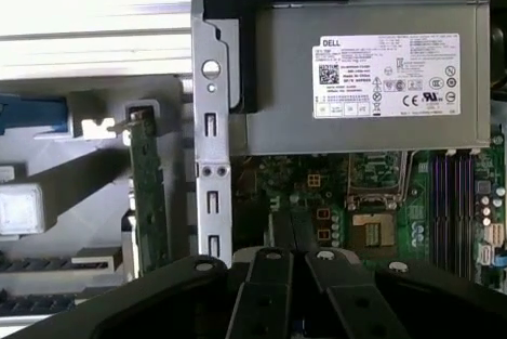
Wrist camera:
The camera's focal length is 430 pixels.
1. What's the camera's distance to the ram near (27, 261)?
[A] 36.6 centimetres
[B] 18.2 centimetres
A
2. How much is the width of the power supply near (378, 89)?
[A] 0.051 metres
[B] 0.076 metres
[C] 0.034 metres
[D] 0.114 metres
B
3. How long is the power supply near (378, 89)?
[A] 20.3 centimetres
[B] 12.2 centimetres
B
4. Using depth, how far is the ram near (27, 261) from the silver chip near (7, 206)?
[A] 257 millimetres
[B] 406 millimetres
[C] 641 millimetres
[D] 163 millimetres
D
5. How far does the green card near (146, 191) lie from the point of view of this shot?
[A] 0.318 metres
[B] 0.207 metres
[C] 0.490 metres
A
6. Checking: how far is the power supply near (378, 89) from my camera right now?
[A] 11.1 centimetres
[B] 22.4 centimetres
B
